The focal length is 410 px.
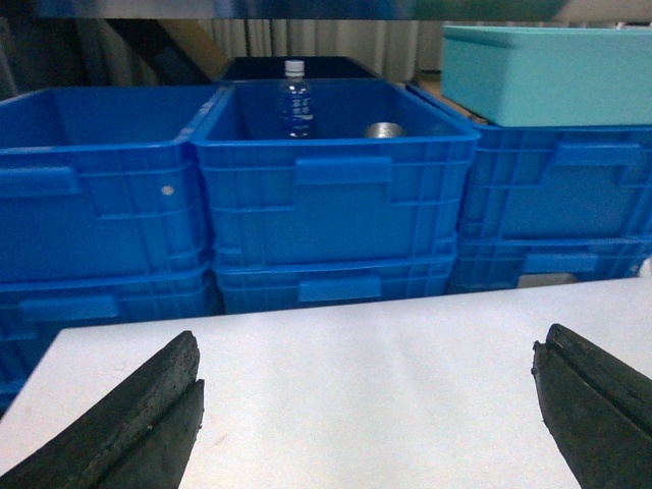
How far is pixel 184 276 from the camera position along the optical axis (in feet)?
1.59

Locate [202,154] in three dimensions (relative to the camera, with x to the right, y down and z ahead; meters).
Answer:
(-0.136, -0.103, 0.422)

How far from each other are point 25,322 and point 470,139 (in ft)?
1.84

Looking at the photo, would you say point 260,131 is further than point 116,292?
Yes

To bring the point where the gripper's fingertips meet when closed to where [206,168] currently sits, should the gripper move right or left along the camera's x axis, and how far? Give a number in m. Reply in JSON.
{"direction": "left", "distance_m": 0.143}

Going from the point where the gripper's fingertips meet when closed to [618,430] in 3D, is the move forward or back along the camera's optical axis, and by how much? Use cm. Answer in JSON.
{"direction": "back", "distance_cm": 2.3}

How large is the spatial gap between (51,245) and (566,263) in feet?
2.14

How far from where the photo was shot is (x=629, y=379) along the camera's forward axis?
0.08m

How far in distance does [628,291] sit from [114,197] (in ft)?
2.13

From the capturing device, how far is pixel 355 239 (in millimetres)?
502

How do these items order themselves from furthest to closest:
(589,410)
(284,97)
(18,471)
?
(284,97)
(589,410)
(18,471)

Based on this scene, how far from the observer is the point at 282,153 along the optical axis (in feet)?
1.41

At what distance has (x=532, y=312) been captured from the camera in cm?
51.8

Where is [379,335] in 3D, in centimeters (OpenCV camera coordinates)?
(5.2, 9.5, 48.0)

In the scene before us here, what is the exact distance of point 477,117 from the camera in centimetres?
53.5

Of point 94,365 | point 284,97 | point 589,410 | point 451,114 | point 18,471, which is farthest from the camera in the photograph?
point 284,97

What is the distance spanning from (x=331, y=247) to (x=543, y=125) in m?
0.29

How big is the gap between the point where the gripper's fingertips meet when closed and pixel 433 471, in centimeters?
29.3

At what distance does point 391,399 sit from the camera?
402 millimetres

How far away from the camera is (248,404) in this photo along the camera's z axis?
395mm

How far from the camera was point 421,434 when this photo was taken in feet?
1.21

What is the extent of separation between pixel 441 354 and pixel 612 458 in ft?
1.27

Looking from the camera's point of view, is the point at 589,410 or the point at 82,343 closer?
the point at 589,410

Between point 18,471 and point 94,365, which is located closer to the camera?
point 18,471

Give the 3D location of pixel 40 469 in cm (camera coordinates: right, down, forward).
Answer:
(-4.4, 3.2, 6.1)

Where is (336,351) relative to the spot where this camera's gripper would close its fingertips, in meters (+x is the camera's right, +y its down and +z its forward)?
(-0.007, 0.086, 0.356)

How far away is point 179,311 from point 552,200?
0.51 metres
